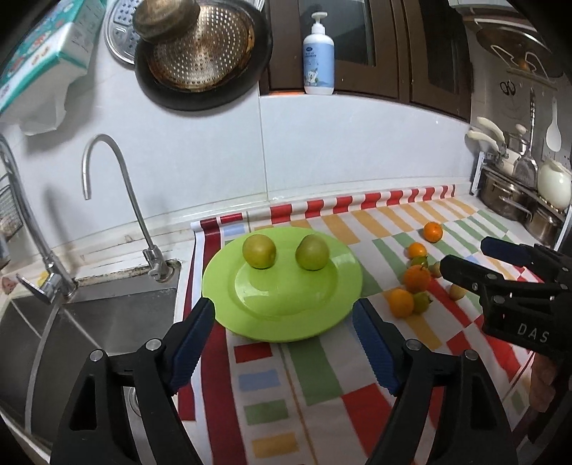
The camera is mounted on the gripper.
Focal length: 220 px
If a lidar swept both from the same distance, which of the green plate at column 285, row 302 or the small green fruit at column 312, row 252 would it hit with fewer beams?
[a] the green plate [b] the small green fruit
b
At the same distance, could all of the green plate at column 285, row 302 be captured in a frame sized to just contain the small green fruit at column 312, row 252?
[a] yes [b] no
b
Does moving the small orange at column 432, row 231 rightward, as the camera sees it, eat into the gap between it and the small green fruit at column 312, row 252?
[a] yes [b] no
b
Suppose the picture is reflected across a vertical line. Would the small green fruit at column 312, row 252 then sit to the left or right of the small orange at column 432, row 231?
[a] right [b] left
a
